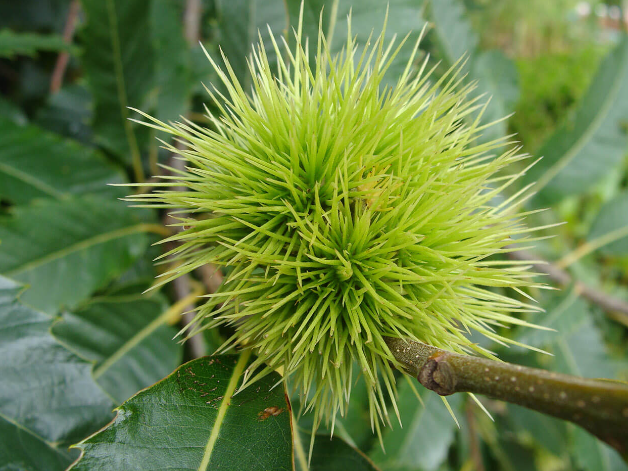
**Question:** Compare the depth of the brown twig at pixel (552, 394) and the spiky chestnut husk; which is closer to the camera?
1. the brown twig
2. the spiky chestnut husk
**Answer:** 1.

**Question:** Width of the spiky chestnut husk greater than 40 mm?
1. No
2. Yes
**Answer:** 2.

